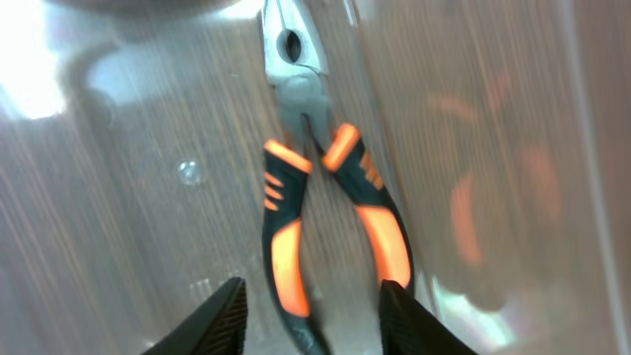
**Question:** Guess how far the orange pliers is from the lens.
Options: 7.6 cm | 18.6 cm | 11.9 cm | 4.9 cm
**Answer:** 11.9 cm

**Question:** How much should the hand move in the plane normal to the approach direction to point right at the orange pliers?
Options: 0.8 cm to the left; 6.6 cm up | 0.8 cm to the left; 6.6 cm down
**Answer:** 0.8 cm to the left; 6.6 cm up

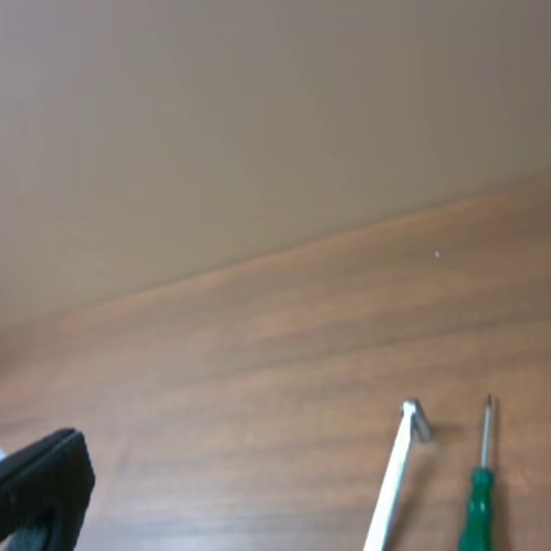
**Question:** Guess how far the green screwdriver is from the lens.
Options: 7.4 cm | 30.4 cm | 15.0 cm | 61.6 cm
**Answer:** 30.4 cm

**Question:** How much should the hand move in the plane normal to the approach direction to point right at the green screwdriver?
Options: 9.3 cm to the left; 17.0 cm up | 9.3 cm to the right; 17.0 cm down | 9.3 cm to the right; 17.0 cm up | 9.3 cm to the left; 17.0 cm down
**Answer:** 9.3 cm to the right; 17.0 cm down

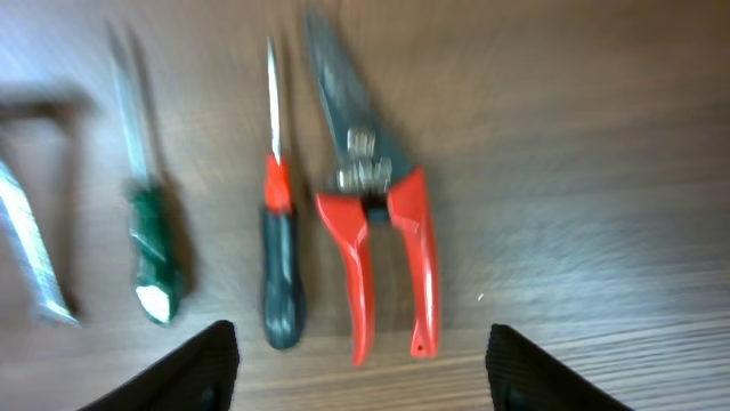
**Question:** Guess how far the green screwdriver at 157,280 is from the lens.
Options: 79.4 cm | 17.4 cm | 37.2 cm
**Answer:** 17.4 cm

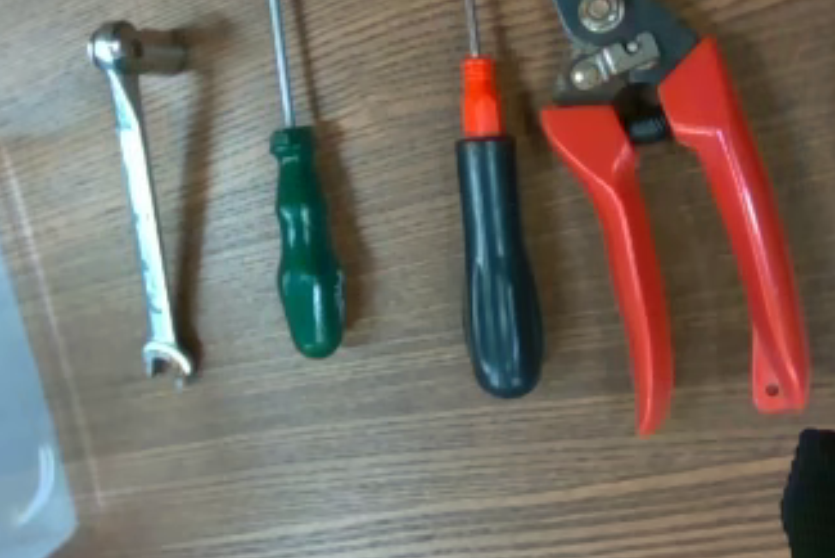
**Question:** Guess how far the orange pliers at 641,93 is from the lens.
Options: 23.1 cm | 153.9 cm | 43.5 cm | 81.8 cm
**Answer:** 23.1 cm

